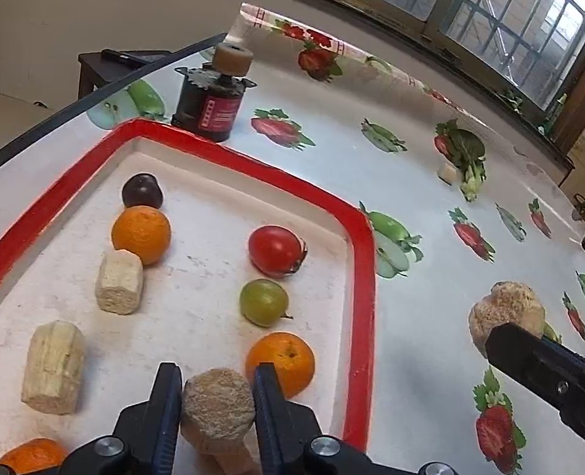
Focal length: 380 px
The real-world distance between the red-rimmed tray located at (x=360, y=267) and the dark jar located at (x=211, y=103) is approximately 187 mm.
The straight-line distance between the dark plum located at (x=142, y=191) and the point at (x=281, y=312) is 116 mm.
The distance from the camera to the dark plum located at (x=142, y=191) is 227 mm.
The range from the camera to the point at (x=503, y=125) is 1273 mm.
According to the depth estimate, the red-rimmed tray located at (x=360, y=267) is 275 mm from the camera.
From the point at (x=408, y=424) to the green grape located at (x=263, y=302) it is 125 mm.
